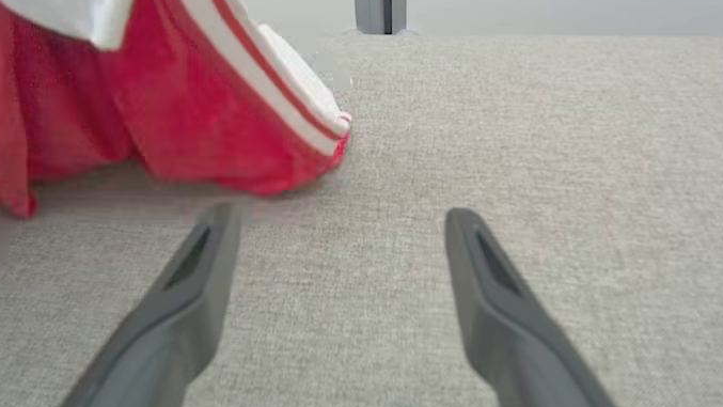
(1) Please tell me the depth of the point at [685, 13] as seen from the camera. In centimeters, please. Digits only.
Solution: 58.2
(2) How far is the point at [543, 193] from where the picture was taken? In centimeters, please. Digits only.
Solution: 21.2
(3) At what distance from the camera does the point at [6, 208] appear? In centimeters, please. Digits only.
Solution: 21.7
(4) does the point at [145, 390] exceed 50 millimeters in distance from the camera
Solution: yes
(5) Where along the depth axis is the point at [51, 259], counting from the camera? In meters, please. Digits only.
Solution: 0.197
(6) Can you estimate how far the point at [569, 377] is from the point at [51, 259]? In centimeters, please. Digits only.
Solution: 19.3
